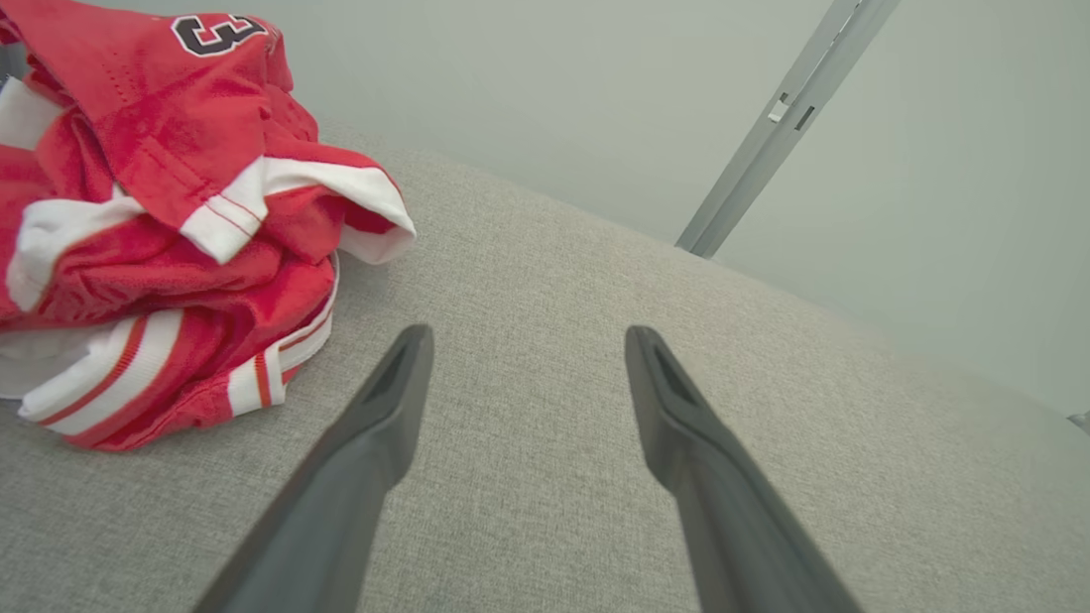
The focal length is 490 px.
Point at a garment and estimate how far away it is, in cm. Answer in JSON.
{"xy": [118, 222], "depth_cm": 13.7}
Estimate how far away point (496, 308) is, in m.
0.28
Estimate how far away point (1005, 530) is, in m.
0.30
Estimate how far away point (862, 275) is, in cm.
81.1
